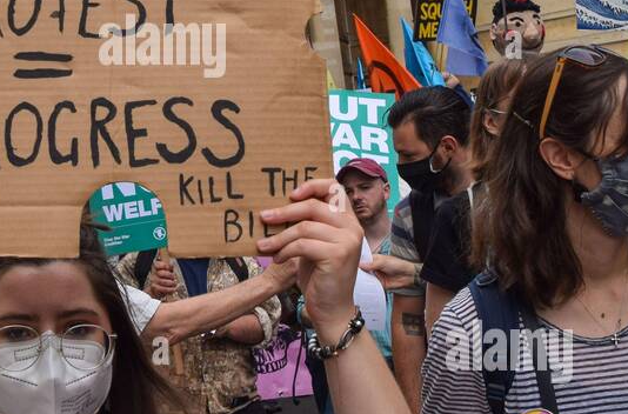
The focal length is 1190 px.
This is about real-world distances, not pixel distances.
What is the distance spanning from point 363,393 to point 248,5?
80 centimetres

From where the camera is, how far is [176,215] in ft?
7.64

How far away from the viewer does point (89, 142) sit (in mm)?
2341

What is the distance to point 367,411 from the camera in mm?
2024

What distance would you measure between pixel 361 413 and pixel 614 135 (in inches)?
47.4

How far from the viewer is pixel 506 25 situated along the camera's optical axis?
798cm

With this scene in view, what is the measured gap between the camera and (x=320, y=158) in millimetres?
2351

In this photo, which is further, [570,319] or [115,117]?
[570,319]

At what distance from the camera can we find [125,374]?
2372 millimetres

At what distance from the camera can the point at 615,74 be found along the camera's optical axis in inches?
116

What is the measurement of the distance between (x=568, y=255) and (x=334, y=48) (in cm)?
2957

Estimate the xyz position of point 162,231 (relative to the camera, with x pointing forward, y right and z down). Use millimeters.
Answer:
(5811, -738, 120)

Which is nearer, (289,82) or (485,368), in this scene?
(289,82)

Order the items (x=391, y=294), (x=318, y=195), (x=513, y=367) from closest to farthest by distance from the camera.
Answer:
1. (x=318, y=195)
2. (x=513, y=367)
3. (x=391, y=294)

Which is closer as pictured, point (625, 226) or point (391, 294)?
point (625, 226)

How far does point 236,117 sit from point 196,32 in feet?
0.63

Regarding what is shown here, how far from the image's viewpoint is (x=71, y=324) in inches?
90.6

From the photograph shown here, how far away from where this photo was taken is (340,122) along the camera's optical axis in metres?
8.01

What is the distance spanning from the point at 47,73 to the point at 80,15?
14 cm

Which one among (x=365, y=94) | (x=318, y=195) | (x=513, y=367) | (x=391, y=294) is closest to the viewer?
(x=318, y=195)

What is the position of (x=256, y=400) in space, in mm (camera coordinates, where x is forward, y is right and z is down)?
(5293, -255, 839)

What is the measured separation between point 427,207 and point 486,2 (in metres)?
34.5

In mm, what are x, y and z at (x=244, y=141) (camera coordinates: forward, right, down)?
(2335, -137, -128)
